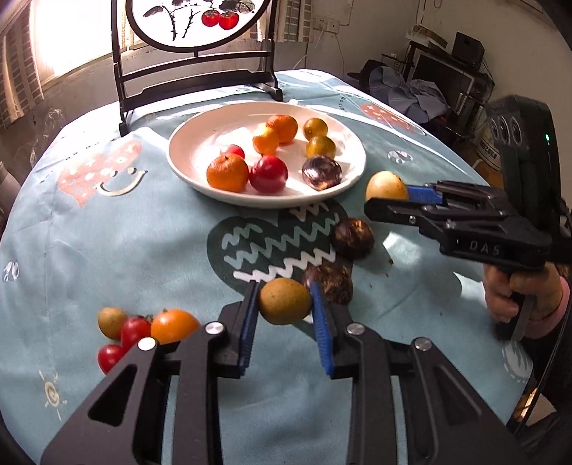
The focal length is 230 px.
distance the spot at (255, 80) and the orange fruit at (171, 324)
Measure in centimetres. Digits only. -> 53.2
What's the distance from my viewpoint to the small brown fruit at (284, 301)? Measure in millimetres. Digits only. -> 103
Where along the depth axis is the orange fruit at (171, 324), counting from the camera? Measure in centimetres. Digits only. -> 12.1
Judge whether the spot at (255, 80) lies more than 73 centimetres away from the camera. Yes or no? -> no
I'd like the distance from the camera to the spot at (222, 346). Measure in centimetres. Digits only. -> 7.0
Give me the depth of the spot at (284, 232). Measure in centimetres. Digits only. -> 21.7
